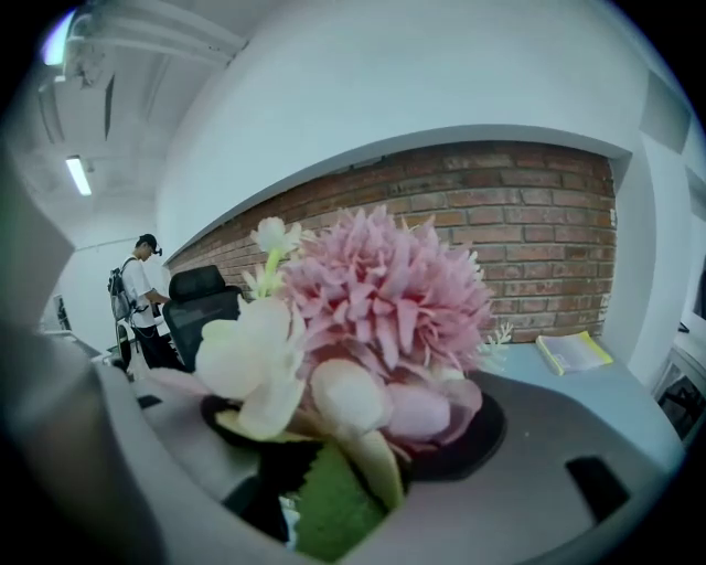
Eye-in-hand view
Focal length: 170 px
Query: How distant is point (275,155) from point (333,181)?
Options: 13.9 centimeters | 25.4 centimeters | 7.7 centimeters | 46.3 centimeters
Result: 25.4 centimeters
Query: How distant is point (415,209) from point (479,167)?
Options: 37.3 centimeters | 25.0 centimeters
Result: 25.0 centimeters
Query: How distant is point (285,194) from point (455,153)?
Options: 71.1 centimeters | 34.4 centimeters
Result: 71.1 centimeters
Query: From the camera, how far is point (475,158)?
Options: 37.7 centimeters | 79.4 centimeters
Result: 37.7 centimeters
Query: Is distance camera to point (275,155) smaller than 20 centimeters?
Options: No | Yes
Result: No
